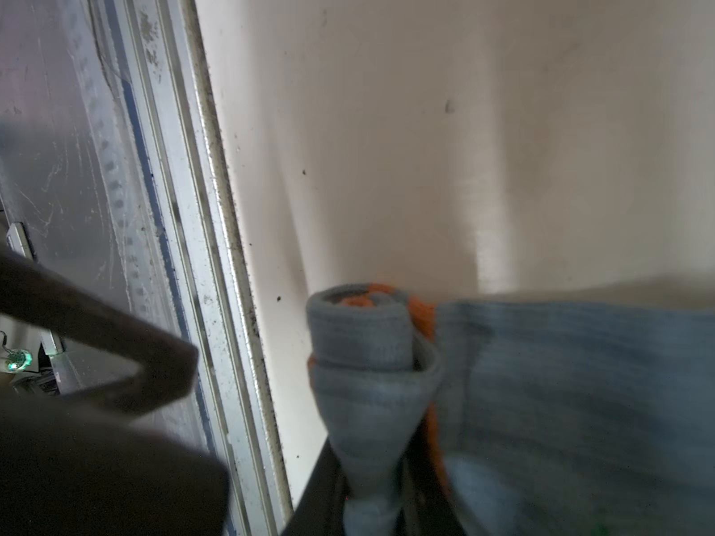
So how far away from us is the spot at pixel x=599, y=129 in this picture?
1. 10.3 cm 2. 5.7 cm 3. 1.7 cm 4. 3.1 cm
2. 5.7 cm
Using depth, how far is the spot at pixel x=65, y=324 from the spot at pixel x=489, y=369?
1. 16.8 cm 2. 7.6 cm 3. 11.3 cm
3. 11.3 cm
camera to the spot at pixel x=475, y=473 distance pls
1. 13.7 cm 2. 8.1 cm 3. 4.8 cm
2. 8.1 cm
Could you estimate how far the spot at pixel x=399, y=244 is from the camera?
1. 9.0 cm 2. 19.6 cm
1. 9.0 cm
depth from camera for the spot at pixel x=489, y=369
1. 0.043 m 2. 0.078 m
2. 0.078 m
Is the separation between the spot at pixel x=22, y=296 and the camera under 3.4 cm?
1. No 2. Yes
1. No
